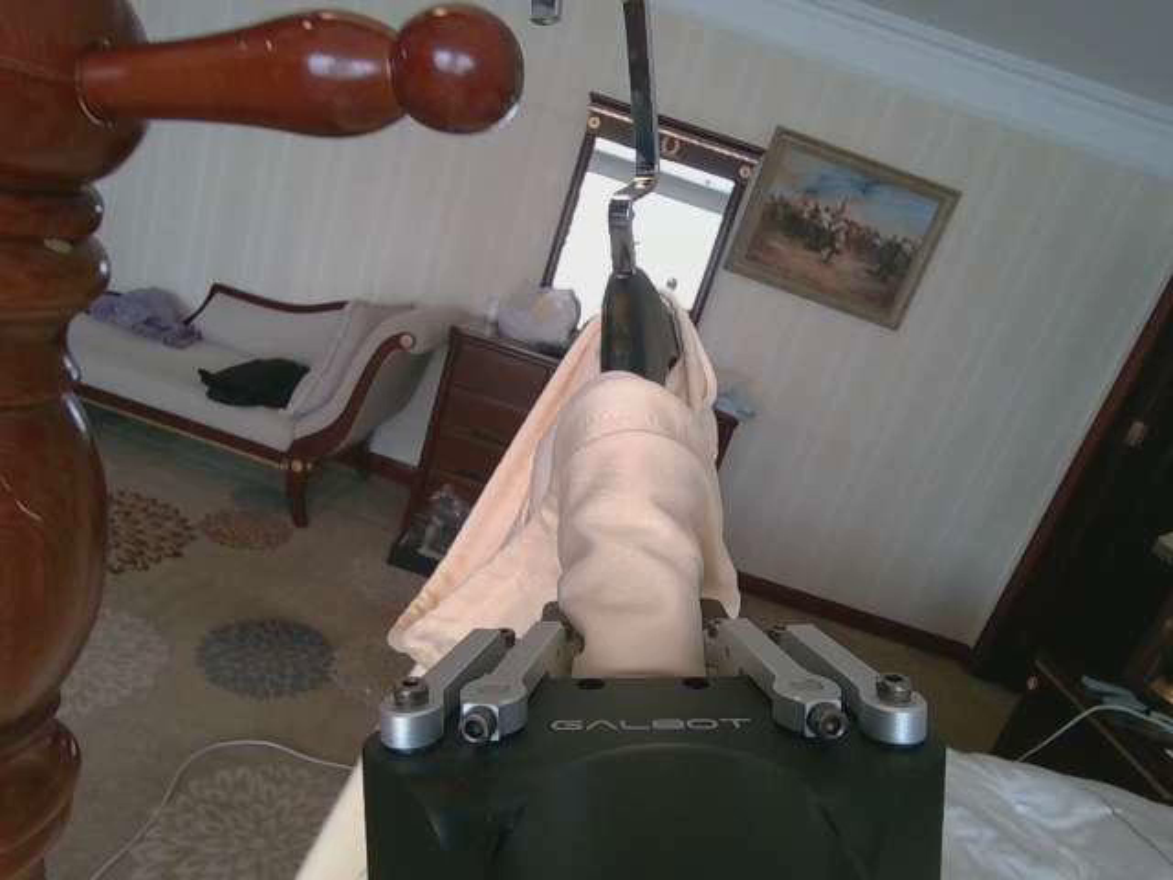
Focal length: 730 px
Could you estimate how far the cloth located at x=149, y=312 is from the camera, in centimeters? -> approximately 306.5 centimeters
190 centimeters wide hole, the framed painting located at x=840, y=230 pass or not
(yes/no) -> yes
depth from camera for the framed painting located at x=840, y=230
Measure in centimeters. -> approximately 308.5 centimeters
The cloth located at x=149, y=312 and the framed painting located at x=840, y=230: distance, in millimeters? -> approximately 2977 millimeters
